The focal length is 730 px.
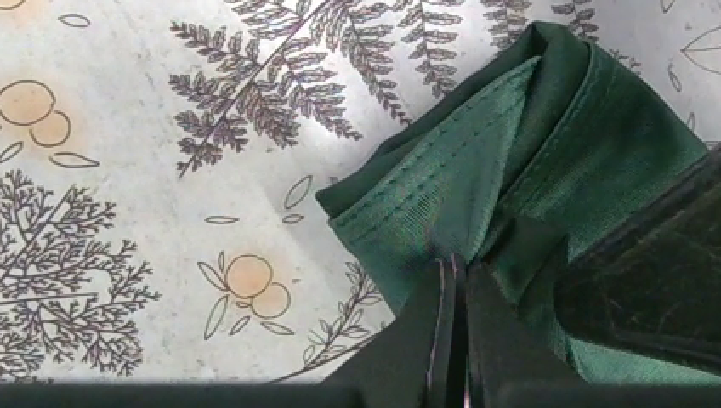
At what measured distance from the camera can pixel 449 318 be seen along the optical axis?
0.109 metres

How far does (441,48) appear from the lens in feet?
0.575

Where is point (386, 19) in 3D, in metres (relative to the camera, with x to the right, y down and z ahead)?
(0.007, -0.044, 0.174)

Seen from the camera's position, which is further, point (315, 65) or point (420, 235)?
point (315, 65)

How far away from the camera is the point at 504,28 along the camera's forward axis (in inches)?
6.96

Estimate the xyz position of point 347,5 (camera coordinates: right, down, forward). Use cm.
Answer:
(-0.3, -4.7, 17.3)

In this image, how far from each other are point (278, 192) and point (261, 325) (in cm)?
3.0

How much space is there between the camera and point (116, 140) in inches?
6.64

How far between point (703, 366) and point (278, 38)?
0.376 ft

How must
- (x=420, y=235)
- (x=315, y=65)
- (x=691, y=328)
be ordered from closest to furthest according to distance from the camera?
(x=691, y=328) → (x=420, y=235) → (x=315, y=65)

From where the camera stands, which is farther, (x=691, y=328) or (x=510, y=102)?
(x=510, y=102)

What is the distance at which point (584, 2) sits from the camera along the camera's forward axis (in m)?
0.179

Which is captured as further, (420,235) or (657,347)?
(420,235)

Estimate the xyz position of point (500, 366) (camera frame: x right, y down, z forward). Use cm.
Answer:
(1.7, 2.0, 8.8)

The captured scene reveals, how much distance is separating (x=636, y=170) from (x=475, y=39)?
0.165ft

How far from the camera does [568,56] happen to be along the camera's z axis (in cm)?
16.0

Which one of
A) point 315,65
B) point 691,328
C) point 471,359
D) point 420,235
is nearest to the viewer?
point 471,359

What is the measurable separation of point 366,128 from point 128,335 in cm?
6.9

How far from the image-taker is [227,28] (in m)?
0.171

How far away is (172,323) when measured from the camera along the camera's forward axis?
17.0 centimetres

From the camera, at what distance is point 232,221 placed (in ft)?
0.562
